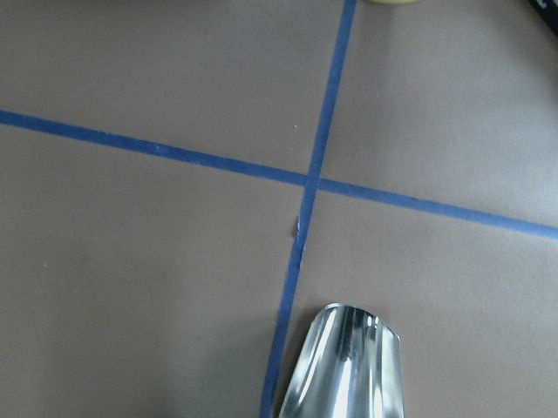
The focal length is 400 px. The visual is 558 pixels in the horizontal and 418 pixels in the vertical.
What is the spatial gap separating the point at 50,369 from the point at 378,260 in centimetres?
26.2

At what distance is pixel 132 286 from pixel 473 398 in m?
0.294

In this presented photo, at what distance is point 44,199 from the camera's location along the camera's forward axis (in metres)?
0.295

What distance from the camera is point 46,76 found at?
0.970 ft

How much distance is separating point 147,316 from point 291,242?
0.402 ft

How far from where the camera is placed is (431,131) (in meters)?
0.335

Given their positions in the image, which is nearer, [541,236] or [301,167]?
[301,167]

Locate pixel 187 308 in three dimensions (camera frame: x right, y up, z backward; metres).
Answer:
(-0.071, -0.077, -0.308)

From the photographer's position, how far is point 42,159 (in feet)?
0.967

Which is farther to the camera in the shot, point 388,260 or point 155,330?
point 388,260

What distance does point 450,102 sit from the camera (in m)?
0.337

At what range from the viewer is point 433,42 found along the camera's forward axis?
336 mm

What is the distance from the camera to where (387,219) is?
0.329 m

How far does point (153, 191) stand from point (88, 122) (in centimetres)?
6.9

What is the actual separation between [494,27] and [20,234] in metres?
0.414

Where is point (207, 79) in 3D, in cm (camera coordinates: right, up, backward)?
(-5.6, 9.9, -31.1)

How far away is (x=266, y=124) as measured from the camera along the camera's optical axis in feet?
1.039

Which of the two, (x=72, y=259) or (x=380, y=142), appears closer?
(x=72, y=259)

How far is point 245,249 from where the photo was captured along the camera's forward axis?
314 millimetres

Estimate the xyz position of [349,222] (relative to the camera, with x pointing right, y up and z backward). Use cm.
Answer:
(5.6, -1.2, -32.5)

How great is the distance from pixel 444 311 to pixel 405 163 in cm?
12.7
